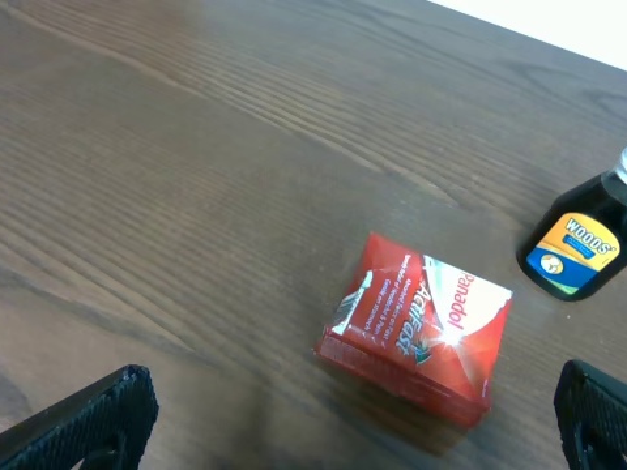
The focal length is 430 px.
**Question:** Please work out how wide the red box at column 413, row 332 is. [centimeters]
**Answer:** 7.9 centimeters.

